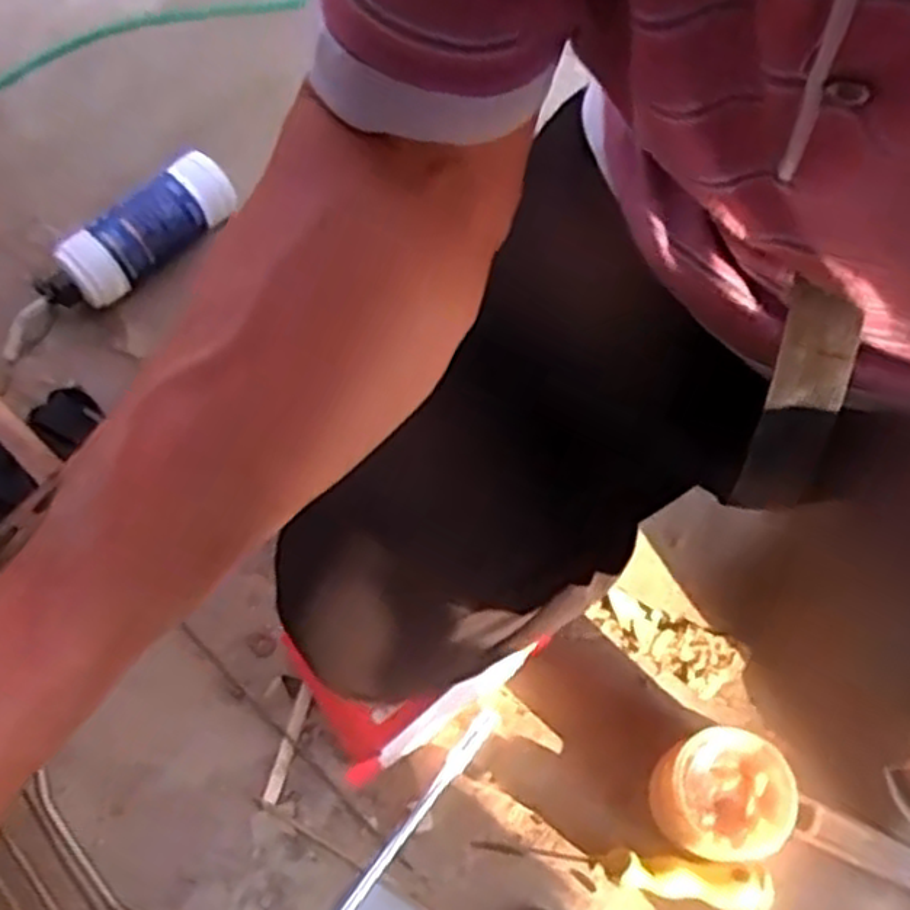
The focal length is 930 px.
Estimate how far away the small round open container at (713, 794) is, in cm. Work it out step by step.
Endpoints: (647, 794), (799, 794)
Real span ≈ 10.6 cm
Span in pixels = 799 - 647 = 152 px
Depth = focal length · real span / span in pixels = 930 · 10.6 / 152 = 64.9 cm
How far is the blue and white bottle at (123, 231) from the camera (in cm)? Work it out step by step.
Endpoints: (47, 300), (225, 172)
Real span ≈ 18.9 cm
Span in pixels = √((225 - 47)² + (300 - 172)²) = 219 px
Depth = focal length · real span / span in pixels = 930 · 18.9 / 219 = 80.3 cm
